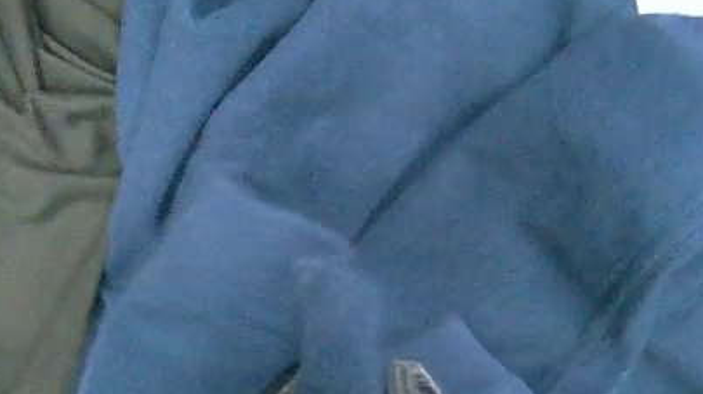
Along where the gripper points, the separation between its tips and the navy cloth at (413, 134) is 129 mm.
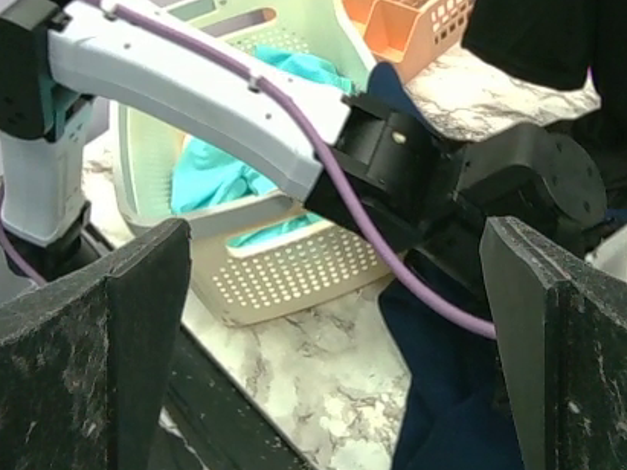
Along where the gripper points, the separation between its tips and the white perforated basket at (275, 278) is 185 mm.
